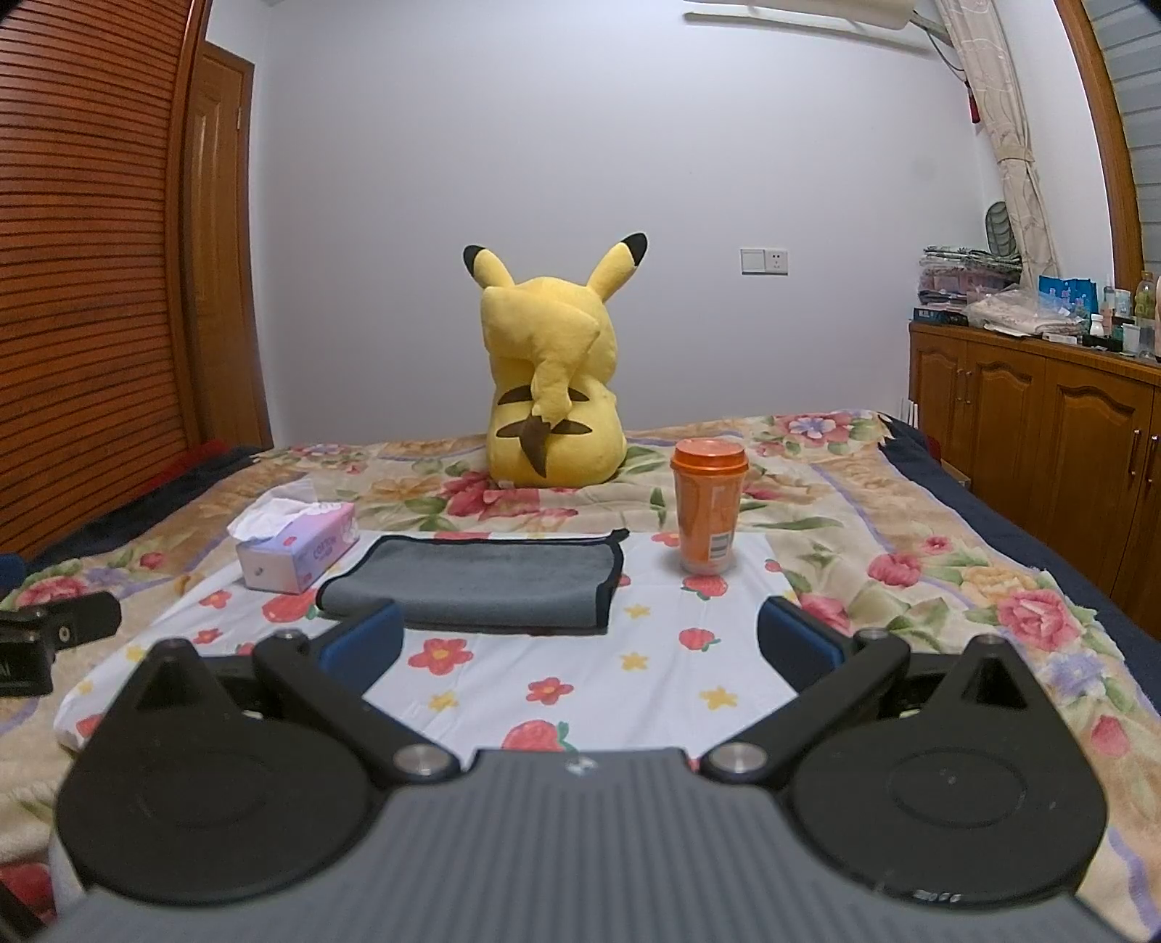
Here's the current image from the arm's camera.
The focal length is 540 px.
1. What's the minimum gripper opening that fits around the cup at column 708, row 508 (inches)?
Best guess: 2.6 inches.
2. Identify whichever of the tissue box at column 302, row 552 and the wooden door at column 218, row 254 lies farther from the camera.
That would be the wooden door.
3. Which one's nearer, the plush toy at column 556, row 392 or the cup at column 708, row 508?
The cup is closest.
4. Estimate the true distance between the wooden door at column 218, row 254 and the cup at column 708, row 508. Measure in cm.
About 203.6 centimeters.
